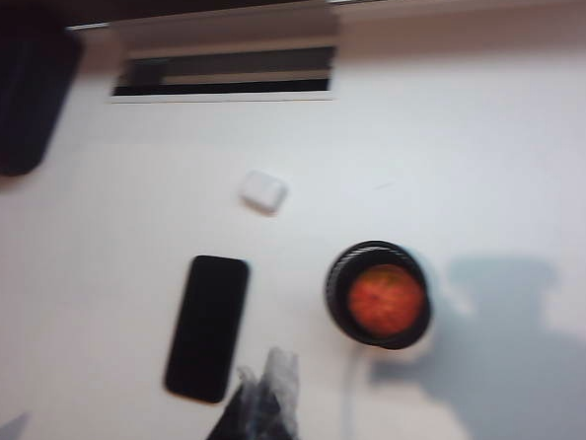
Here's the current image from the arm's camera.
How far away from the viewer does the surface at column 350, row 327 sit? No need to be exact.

Roughly 0.41m.

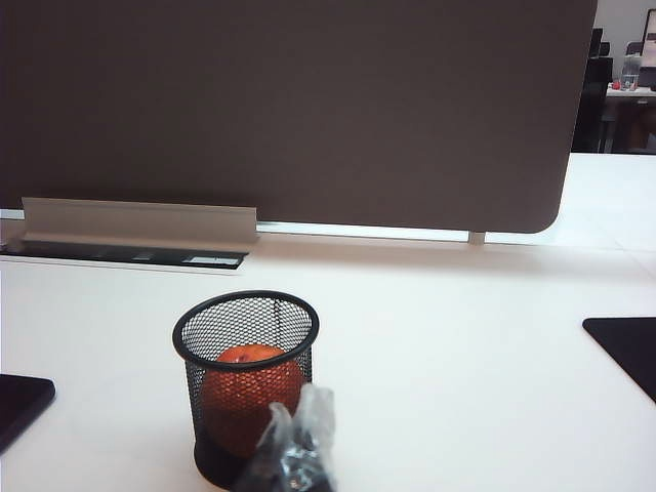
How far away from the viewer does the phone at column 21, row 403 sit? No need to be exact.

Roughly 0.35m.

